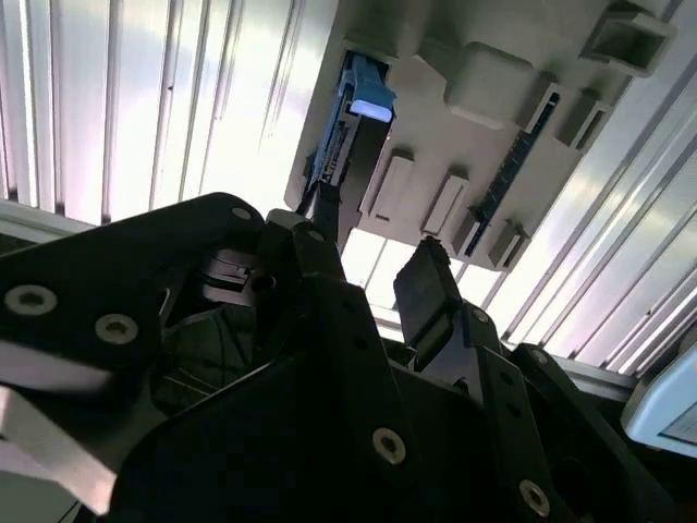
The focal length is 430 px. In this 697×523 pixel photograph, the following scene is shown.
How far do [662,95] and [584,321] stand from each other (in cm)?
21.6

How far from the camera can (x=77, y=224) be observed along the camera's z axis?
15.11 inches

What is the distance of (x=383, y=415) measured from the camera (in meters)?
0.067

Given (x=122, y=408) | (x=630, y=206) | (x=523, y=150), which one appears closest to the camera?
(x=122, y=408)

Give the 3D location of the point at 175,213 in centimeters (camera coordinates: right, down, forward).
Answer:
(-3.8, -1.0, 9.5)

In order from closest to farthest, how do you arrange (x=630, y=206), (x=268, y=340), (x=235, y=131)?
(x=268, y=340) < (x=235, y=131) < (x=630, y=206)

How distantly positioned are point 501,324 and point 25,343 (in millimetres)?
430

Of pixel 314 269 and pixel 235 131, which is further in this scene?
pixel 235 131

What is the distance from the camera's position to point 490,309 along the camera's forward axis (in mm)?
424

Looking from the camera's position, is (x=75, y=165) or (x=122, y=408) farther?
(x=75, y=165)

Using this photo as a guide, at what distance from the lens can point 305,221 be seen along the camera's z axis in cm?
12.0

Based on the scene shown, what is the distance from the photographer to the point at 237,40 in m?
0.305

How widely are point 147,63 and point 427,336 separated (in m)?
0.304

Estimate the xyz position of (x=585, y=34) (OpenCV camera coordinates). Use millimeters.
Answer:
(162, -153, 290)

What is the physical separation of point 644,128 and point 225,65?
32.1cm

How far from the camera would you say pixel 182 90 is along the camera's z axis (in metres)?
0.324

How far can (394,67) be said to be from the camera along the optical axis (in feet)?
0.992

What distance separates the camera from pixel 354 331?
8.2 centimetres

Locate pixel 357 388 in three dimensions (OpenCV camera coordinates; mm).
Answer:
(2, 21, 70)

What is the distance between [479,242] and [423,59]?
0.144 m

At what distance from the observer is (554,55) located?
0.297 metres

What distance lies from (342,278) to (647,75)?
0.278 meters

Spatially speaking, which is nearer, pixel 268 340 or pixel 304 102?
pixel 268 340
